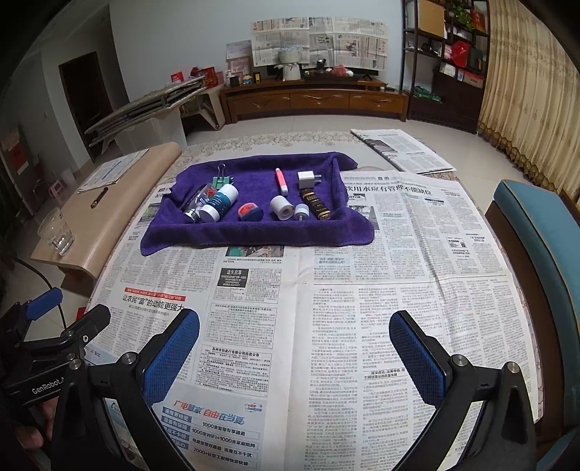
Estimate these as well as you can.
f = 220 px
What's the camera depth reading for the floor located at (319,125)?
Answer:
Around 1.688 m.
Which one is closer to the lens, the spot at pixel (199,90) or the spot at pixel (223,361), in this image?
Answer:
The spot at pixel (223,361).
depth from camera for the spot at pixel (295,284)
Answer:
Around 0.283 m.
